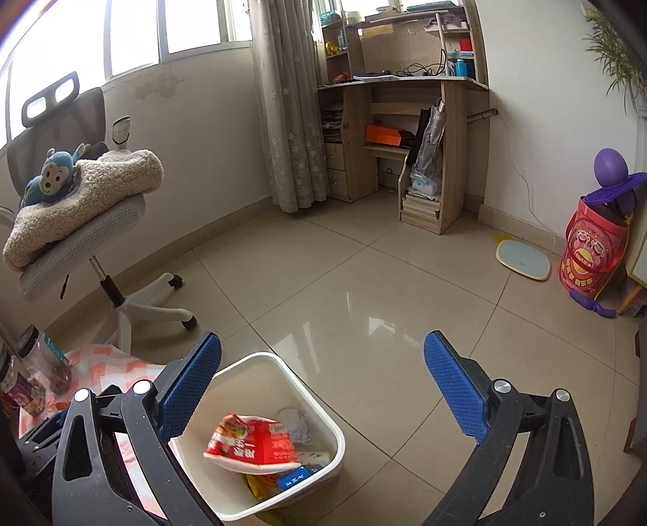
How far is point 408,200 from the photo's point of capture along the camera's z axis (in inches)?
45.35

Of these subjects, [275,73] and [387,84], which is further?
[387,84]

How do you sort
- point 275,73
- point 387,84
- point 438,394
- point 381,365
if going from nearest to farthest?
point 438,394 < point 381,365 < point 275,73 < point 387,84

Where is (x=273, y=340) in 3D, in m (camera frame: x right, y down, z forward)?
(-0.154, 0.238, 0.736)

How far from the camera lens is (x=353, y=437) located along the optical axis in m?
0.468

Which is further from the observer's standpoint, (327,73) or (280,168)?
(327,73)

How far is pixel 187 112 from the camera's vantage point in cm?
99.3

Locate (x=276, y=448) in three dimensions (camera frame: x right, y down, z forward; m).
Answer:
(-0.075, 0.290, 0.311)

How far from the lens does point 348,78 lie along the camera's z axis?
4.139ft

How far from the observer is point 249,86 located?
113.8 centimetres

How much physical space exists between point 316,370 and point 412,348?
0.897 ft

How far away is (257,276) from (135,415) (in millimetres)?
985

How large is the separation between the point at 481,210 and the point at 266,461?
134.6 cm

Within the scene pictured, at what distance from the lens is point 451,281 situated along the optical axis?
83.1cm

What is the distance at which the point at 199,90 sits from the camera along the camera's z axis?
3.198 feet

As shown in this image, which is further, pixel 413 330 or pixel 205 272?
pixel 205 272

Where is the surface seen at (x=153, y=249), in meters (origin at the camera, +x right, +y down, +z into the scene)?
(-0.936, -0.078, 1.151)

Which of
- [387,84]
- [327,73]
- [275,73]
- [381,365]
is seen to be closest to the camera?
[381,365]

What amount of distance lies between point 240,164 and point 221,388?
4.203 ft

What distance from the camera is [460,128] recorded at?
2.919 ft

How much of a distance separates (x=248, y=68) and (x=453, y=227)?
143.6 centimetres

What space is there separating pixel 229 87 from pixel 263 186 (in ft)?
2.165

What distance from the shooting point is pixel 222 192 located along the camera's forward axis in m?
1.315
